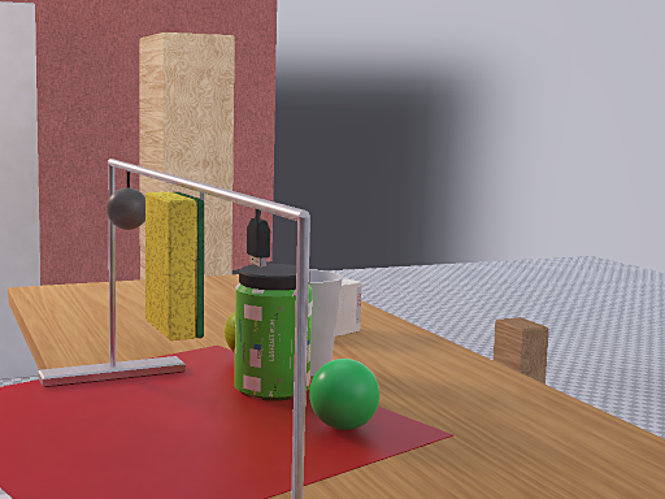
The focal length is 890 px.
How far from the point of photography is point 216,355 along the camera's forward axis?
1.080 m

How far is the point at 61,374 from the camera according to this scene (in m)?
0.941

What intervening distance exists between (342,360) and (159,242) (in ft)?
0.755

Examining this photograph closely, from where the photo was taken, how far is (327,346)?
1.015 meters

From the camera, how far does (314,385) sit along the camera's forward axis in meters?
0.838

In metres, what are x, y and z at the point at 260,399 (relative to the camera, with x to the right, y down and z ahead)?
(-0.075, 0.156, 0.925)

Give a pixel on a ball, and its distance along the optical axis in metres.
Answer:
(126, 208), 0.869 metres

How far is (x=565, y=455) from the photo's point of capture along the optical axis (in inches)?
32.28

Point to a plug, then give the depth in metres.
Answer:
[259,242], 0.597 metres

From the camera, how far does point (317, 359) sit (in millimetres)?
1010

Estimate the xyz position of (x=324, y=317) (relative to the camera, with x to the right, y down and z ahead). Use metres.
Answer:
(-0.010, 0.076, 0.999)

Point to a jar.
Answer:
(268, 332)

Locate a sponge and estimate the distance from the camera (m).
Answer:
[174,264], 0.688 m

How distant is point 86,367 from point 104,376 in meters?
0.027

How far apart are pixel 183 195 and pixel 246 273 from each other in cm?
20.7

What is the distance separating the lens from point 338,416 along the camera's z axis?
82.4cm

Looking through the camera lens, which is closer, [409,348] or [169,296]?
[169,296]

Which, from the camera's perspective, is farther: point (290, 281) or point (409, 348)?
point (409, 348)

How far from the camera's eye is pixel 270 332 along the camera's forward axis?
0.907 m

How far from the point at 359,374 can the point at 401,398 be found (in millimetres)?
140

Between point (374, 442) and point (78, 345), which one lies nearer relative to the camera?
point (374, 442)
